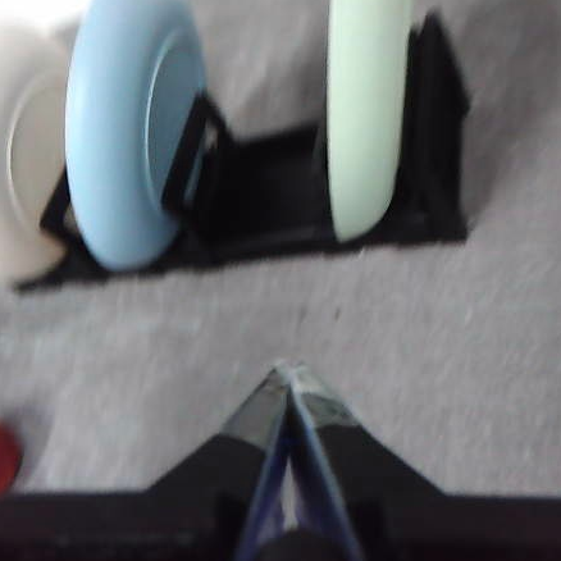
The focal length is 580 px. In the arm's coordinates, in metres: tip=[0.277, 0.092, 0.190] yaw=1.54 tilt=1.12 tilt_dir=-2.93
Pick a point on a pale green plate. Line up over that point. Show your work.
Pale green plate: at (368, 91)
Spot straight below the gripper: (459, 560)
Error right in the picture ≈ 0.022 m, ignoring height (the point only appears left of the landing spot because of the viewpoint)
Error up in the picture ≈ 0.137 m
Picture right, in the arm's axes = (cos(yaw), sin(yaw)) = (cos(1.54), sin(1.54)) = (0.031, 1.000)
Picture up, in the arm's axes = (-sin(yaw), cos(yaw)) = (-1.000, 0.031)
Move = error right × picture right + error up × picture up = 0.022 × (0.031, 1.000) + 0.137 × (-1.000, 0.031) = (-0.136, 0.026) m
New position = tip + move = (0.277, 0.092) + (-0.136, 0.026) = (0.141, 0.118) m
Distance to move = √((-0.136)² + 0.026²) = 0.138 m
Lined up before the move (within 0.02 m)? 0.138 ≥ 0.02, so no
